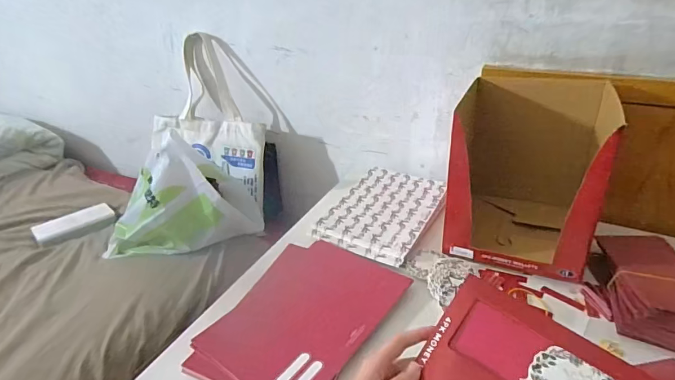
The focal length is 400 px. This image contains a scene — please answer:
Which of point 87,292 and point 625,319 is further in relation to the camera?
point 87,292

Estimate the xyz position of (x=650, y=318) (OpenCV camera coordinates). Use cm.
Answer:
(38.0, 15.6, 49.0)

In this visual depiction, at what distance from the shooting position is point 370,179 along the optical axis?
860 mm

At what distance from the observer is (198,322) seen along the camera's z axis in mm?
554

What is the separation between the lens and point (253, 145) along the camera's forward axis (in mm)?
943

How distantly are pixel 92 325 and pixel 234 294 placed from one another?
290 mm

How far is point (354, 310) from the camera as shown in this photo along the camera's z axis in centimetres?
54.1

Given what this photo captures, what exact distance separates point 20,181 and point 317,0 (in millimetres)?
1011

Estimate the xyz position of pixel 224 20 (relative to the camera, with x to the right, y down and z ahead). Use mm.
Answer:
(-276, -415, 984)

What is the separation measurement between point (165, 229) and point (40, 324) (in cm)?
25.9

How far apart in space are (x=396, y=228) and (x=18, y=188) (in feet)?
3.69

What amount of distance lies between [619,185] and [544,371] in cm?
55.6

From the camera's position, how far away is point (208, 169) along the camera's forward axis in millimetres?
940

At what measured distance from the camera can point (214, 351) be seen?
491mm

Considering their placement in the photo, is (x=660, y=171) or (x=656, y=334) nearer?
(x=656, y=334)

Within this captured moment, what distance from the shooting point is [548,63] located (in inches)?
28.39

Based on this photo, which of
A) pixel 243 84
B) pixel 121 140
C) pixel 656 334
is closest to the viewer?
pixel 656 334

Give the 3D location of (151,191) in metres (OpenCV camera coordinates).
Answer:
(-0.372, 0.004, 0.804)

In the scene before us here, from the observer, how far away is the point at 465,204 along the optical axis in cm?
60.0

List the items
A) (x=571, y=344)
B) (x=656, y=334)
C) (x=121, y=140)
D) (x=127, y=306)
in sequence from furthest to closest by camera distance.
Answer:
(x=121, y=140) → (x=127, y=306) → (x=656, y=334) → (x=571, y=344)

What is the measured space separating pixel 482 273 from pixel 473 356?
0.27 m

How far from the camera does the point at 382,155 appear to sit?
3.026ft

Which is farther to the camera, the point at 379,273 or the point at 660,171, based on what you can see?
the point at 660,171
